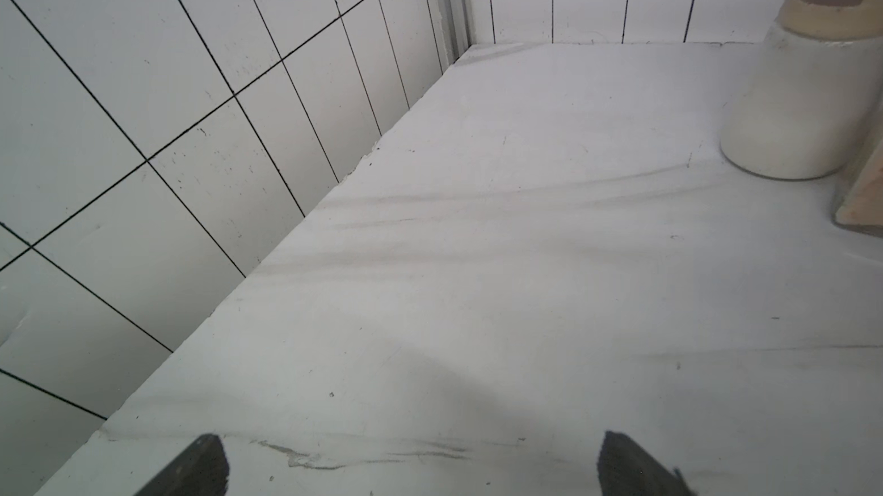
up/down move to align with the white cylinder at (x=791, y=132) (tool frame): up 42 millimeters
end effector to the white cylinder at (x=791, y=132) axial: 141 millimeters
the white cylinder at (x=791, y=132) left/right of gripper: right
